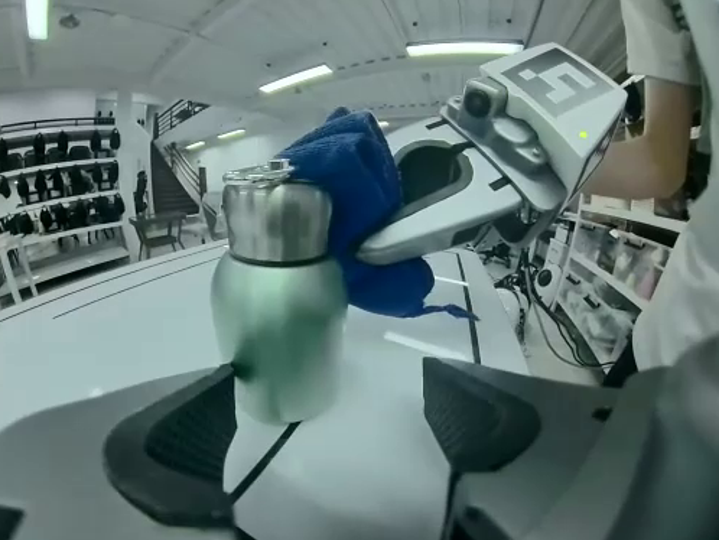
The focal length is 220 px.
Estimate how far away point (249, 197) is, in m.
0.082
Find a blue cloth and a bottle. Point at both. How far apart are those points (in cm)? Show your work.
Blue cloth: pixel (347, 156), depth ≈ 10.2 cm
Bottle: pixel (279, 302), depth ≈ 8.9 cm
Offset across the image ≈ 7.5 cm
Depth offset = 10.2 - 8.9 = 1.3 cm
Straight-line distance = sqrt(offset across the image^2 + depth offset^2) = sqrt(7.5^2 + 1.3^2) = 7.6 cm
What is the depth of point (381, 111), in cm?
425.7
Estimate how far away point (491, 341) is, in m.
0.175
